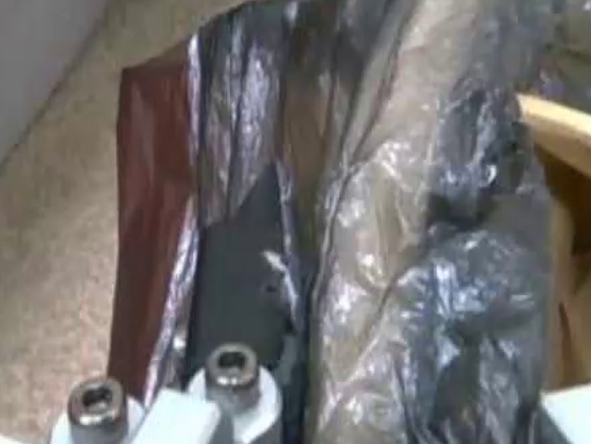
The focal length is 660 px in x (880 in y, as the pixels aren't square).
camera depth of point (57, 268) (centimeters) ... 45
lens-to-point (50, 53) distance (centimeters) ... 47
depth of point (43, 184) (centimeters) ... 48
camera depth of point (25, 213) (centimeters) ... 46
